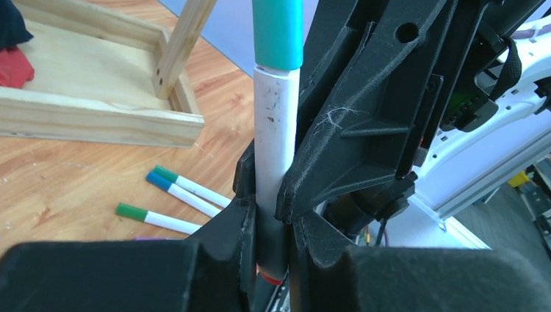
Query: The white barrel near (275, 135) to pixel (14, 176), how far? (Unit: inches) A rough figure will do. Say it as you would aloud.
Result: thirteen inches
Query: How far does the camera sit from pixel (14, 176)? (Unit: inches) A rough figure will do. Say it as you would aloud.
Result: twelve inches
Query: how far away is pixel (344, 230) from the camera in this shot
(Unit: inches) A rough figure will do. Say it as you would aloud.
Result: twenty inches
Query: So is pixel (502, 134) further from the camera than 44 inches, would you say? Answer yes or no.
Result: no
Query: Tell me if the white barrel near (275, 135) is farther away than pixel (6, 223). Answer yes or no.
Result: no
Query: Answer this for the image: pixel (430, 209) closer to the camera than pixel (4, 204)? Answer yes or no.
Result: no
Query: So how far is pixel (344, 230) from pixel (1, 52)? (Unit: inches) A rough figure will do. Say it as you would aloud.
Result: nineteen inches
